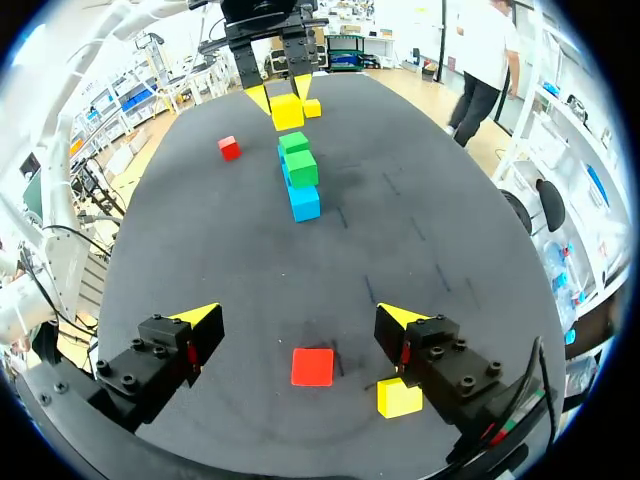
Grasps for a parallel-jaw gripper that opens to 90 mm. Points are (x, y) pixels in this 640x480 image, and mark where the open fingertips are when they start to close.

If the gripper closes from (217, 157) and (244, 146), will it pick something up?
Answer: Yes

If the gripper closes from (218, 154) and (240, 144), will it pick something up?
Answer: Yes

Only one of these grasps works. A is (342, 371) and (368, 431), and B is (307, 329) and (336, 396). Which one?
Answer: B

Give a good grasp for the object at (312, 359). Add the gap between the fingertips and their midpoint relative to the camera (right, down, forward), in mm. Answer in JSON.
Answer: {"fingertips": [[285, 365], [344, 365]], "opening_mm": 50, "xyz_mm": [6, 112, 153]}

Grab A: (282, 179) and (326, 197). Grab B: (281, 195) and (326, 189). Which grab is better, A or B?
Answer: B

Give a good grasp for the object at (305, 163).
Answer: [[277, 196], [328, 179]]

